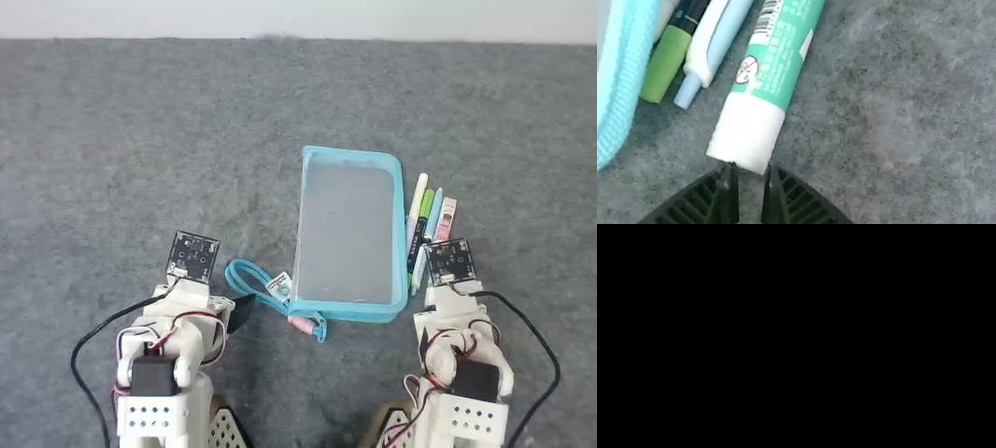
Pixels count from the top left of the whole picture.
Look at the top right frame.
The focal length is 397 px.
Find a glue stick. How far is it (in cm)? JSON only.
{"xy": [776, 52], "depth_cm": 13.1}
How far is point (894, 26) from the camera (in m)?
0.154
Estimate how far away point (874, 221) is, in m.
0.143
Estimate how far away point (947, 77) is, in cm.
15.6
